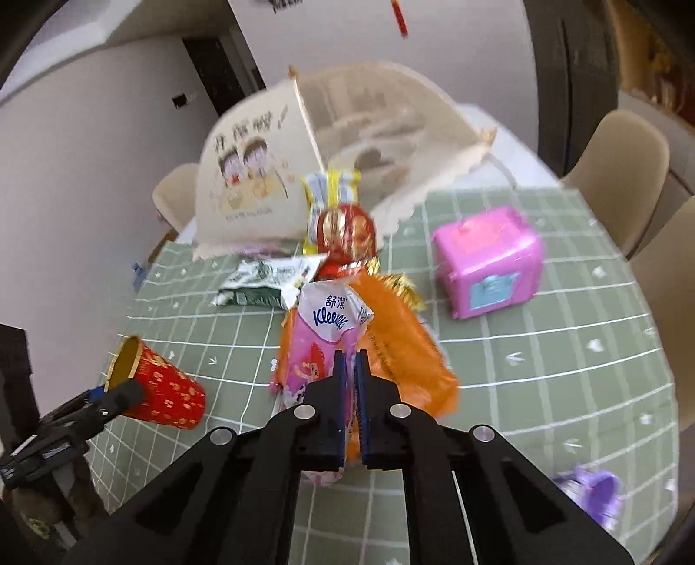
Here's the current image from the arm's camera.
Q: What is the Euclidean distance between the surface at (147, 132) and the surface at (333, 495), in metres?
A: I'd say 2.796 m.
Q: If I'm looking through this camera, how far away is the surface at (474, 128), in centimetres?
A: I'd say 42.6 cm.
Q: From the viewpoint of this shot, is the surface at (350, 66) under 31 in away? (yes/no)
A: yes
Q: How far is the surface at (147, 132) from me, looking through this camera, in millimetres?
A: It's roughly 1577 mm from the lens.
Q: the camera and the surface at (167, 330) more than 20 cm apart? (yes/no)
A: yes
